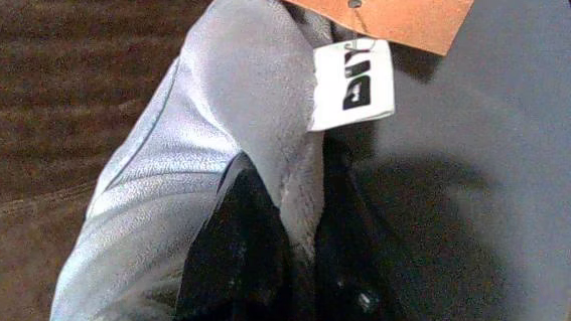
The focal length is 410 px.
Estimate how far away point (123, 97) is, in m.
0.388
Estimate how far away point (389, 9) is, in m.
0.095
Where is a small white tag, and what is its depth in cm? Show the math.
Position in the image: (354, 77)
Endpoints: (316, 85), (393, 81)
Apparent size = sqrt((393 - 316)^2 + (85 - 81)^2) = 77 px
Actual size: about 1.5 cm
Distance from the camera = focal length * actual size / apparent size = 410 * 1.5 / 77 = 8.0 cm
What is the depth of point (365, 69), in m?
0.082
